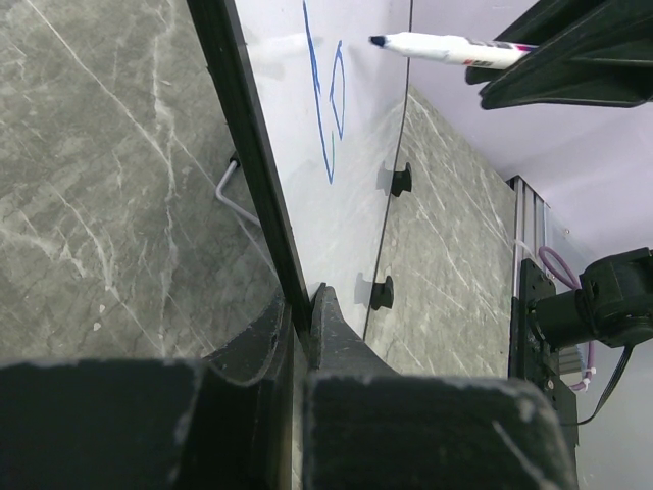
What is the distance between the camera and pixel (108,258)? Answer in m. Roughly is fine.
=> 0.24
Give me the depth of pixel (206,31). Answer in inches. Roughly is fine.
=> 3
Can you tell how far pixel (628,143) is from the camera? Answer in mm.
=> 601
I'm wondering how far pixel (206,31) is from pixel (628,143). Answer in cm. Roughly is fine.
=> 73
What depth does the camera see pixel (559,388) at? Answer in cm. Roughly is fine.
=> 48
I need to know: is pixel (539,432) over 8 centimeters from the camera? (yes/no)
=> No
